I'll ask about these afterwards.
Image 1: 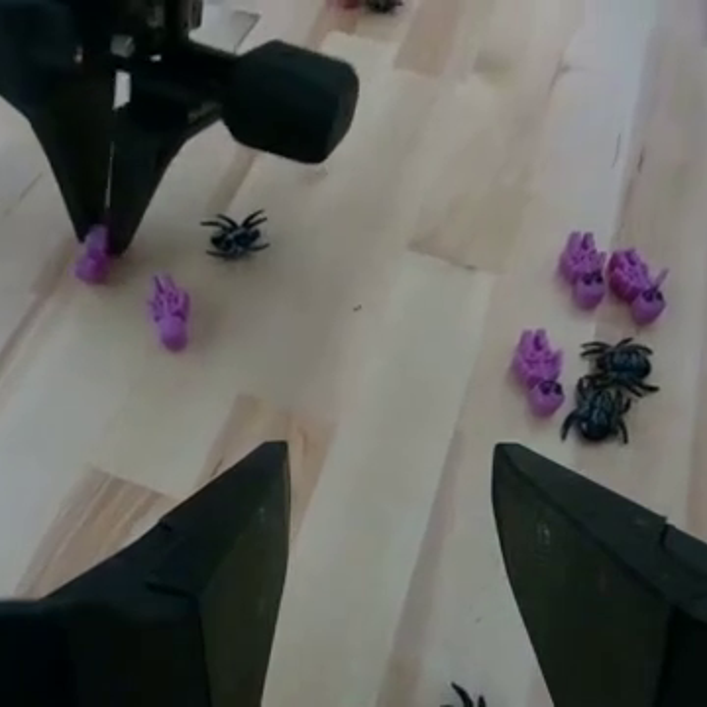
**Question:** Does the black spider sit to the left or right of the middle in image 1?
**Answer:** left

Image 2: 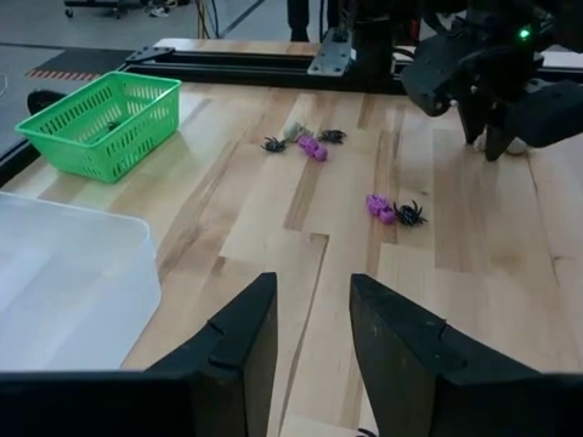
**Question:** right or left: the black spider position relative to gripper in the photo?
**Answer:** right

